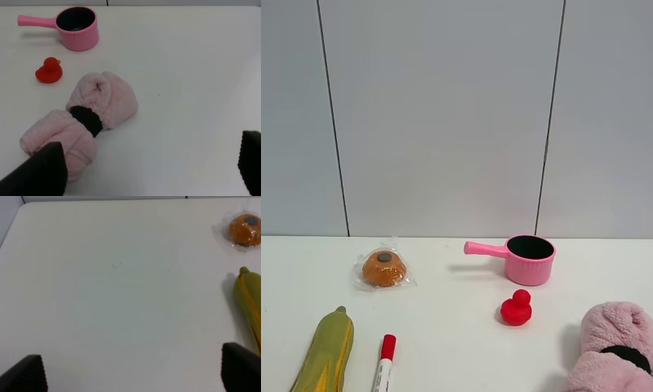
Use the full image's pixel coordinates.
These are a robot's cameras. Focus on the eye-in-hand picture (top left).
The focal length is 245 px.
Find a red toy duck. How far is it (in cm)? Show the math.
Location: (48, 70)
Edge pixels: (42, 82), (59, 60)
Size in pixels = sqrt((59 - 42)^2 + (82 - 60)^2) = 28 px
Actual size ≈ 5.4 cm
Distance from the camera = focal length * actual size / size in pixels = 245 * 5.4 / 28 = 47.2 cm
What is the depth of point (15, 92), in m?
0.475
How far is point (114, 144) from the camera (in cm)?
39.6
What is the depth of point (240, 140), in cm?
39.4
